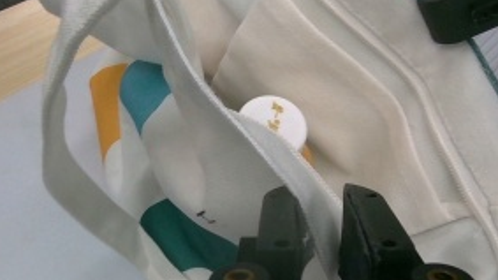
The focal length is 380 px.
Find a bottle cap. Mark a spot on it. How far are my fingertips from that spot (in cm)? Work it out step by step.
Where the fingertips would meet: pixel (316, 219), depth ≈ 11.4 cm
Bottle cap: pixel (280, 120), depth ≈ 15.5 cm
Forward = object depth − fingertip depth = 15.5 − 11.4 = 4.1 cm
Right of the fingertips ≈ -1.1 cm
Down from the fingertips ≈ -3.7 cm
Distance = √(forward² + right² + down²) = √(4.1² + (-1.1)² + (-3.7)²) = 5.6 cm
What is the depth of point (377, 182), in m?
0.19
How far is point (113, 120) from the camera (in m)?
0.28
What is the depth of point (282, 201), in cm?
10.4
